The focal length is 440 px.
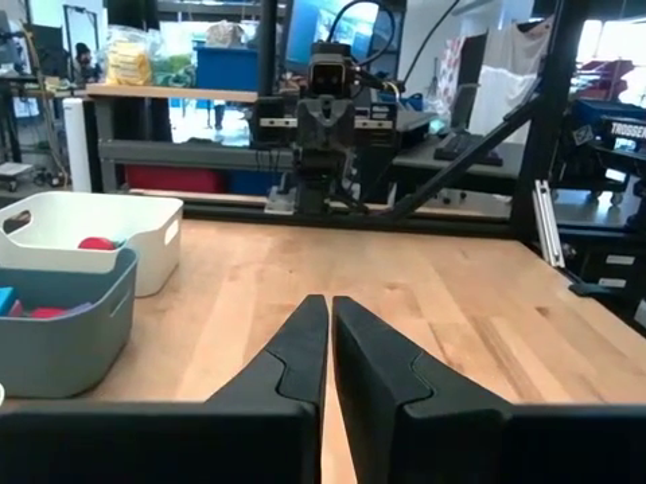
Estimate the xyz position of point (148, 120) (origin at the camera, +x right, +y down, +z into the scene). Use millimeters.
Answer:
(-1147, -802, 2787)

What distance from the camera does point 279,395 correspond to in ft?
0.198

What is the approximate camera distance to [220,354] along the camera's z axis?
39.4 centimetres

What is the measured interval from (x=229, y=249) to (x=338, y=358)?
0.553m

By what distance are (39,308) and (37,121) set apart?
440.0 centimetres

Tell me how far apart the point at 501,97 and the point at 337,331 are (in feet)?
13.510

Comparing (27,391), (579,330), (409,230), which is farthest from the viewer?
(409,230)

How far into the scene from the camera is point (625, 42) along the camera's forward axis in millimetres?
3753

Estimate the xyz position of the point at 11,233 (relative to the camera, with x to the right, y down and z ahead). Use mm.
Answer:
(-368, -11, 485)

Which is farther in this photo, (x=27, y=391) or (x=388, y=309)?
(x=388, y=309)

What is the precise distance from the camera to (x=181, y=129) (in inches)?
116.12

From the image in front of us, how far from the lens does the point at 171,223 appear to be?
0.514 metres

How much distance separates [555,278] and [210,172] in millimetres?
2320

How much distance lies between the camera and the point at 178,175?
2.663 metres

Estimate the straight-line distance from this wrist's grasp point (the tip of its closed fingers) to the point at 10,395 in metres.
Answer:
0.328

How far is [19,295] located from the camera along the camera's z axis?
1.322 feet

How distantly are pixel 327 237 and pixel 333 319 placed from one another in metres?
0.617

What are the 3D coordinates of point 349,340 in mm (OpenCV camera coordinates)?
(5, 19, 86)

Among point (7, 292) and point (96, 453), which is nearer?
point (96, 453)

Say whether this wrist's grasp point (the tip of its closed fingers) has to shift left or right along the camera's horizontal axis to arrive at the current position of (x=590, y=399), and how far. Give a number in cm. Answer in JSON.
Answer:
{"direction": "right", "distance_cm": 22.3}

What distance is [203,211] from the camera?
753 millimetres

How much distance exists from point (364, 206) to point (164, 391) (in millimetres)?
517

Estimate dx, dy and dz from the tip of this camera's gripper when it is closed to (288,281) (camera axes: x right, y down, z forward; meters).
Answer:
(-0.045, 0.029, 0.436)

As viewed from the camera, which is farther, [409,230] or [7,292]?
[409,230]

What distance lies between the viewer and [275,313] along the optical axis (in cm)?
47.2

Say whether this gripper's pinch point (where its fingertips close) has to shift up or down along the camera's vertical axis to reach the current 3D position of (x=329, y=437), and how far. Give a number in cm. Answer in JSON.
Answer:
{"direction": "down", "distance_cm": 12.0}

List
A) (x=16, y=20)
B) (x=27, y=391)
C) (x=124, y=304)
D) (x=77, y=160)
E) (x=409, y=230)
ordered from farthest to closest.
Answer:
(x=16, y=20) > (x=77, y=160) > (x=409, y=230) > (x=124, y=304) > (x=27, y=391)
